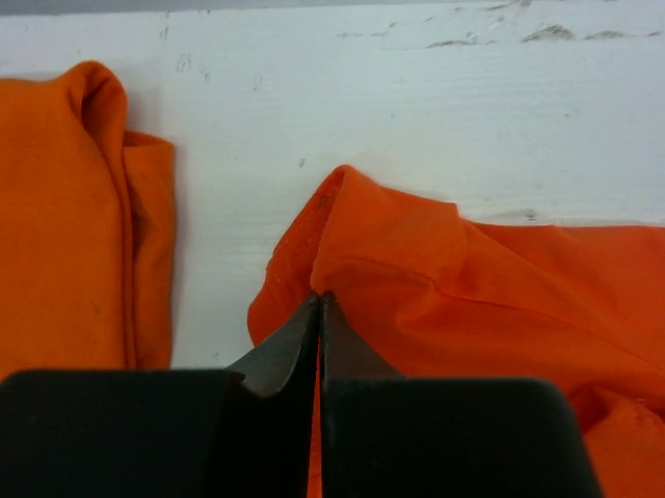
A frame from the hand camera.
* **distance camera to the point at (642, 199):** 18 centimeters
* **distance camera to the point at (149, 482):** 3 centimeters
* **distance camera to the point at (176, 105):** 19 centimeters
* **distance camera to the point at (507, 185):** 18 centimeters
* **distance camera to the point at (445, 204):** 17 centimeters
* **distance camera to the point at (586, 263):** 17 centimeters
